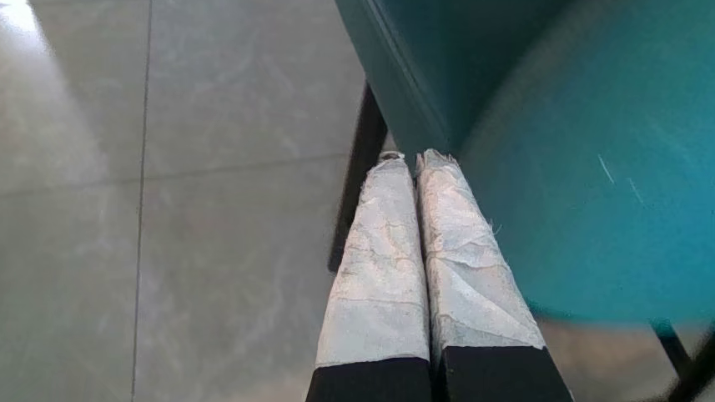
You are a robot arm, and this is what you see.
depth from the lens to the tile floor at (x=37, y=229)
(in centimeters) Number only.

97.5

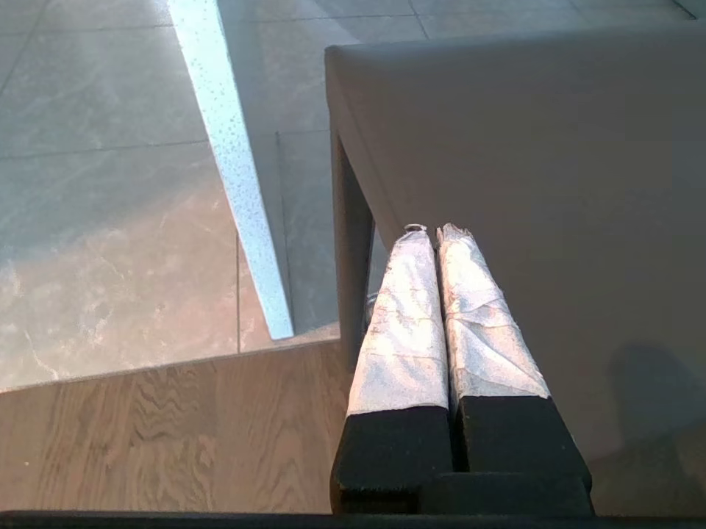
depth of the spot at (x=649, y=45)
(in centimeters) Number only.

43.1

